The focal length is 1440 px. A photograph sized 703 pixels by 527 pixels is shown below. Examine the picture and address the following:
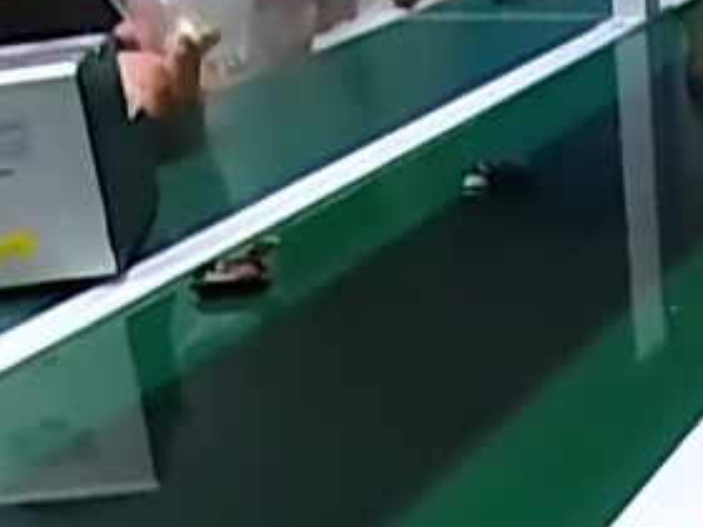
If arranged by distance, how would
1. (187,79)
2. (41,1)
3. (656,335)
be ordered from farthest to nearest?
1. (656,335)
2. (41,1)
3. (187,79)

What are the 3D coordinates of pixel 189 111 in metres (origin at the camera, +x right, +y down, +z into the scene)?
(-0.143, -0.135, 1.300)

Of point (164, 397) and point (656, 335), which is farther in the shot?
point (656, 335)

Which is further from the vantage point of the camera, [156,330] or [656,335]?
[656,335]

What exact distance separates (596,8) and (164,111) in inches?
26.42

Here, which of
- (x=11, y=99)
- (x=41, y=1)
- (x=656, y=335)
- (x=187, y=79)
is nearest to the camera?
(x=11, y=99)

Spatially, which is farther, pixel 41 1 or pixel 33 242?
pixel 41 1

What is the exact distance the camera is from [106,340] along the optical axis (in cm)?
97.6

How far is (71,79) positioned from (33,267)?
5.24 inches

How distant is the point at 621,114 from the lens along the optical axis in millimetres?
1508

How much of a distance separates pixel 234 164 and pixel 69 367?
1997mm

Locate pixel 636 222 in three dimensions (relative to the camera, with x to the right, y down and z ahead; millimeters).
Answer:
(326, -48, 1627)

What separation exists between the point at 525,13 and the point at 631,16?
0.211m

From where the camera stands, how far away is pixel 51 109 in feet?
3.036

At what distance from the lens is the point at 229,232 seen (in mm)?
1102

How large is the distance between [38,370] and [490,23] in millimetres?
947

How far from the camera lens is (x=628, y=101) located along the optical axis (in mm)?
1548

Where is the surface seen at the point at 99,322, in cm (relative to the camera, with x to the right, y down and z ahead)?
(-16.6, 3.9, 97.3)

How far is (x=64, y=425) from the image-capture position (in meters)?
1.009

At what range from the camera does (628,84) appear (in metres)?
1.581

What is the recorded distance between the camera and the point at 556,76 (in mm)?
1444

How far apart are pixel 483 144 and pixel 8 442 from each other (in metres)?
0.613

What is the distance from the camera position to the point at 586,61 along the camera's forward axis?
1.466 metres
